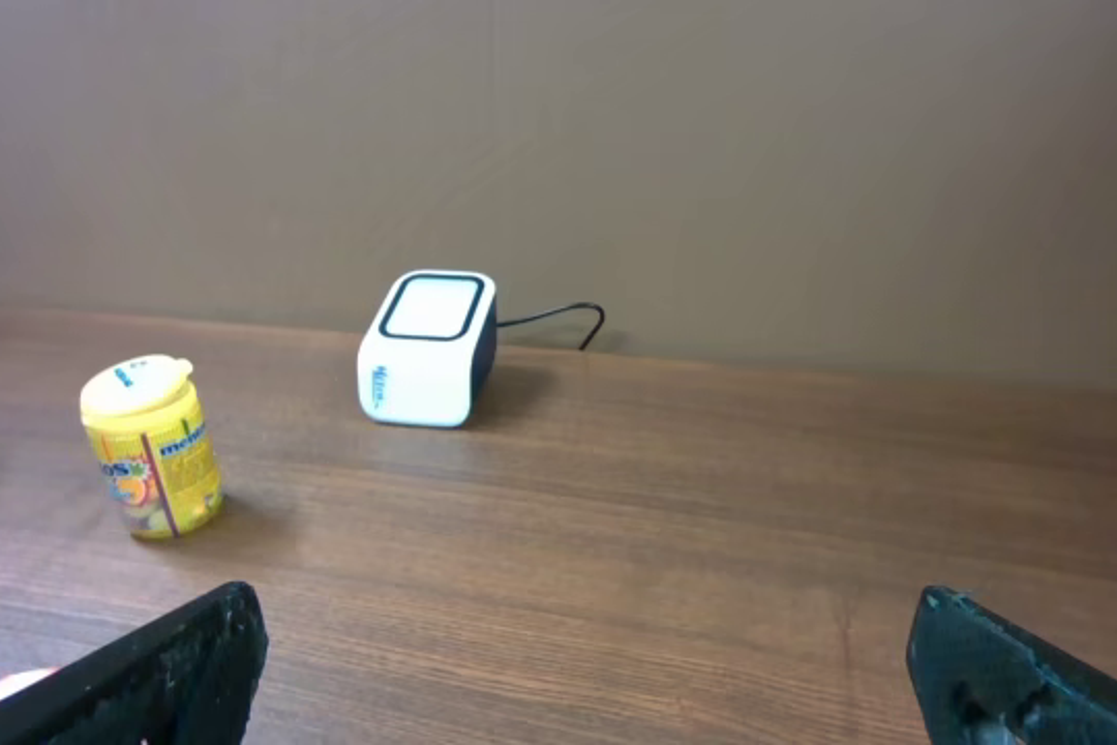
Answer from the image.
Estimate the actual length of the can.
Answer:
roughly 10.7 centimetres
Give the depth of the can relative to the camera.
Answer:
roughly 36.2 centimetres
